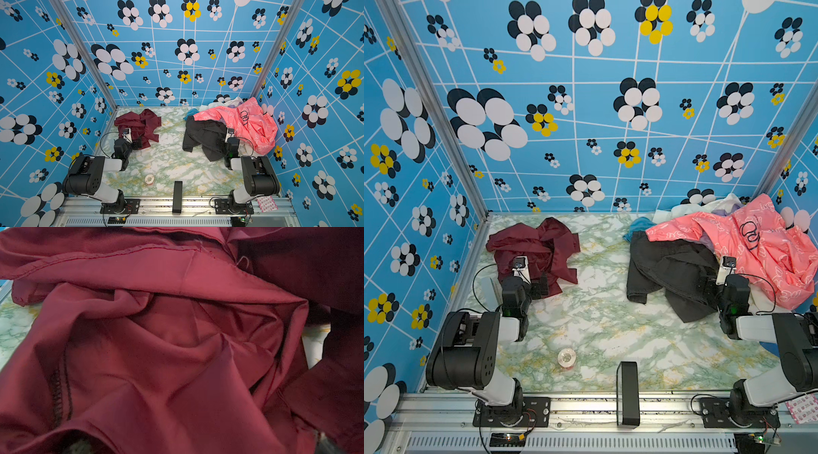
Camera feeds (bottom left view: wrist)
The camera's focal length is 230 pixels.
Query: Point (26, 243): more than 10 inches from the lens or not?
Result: no
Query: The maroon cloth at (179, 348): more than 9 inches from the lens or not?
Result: no
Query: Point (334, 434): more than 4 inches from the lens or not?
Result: yes
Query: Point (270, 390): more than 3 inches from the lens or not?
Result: yes
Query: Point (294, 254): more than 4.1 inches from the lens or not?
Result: yes
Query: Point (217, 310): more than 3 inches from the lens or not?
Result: yes
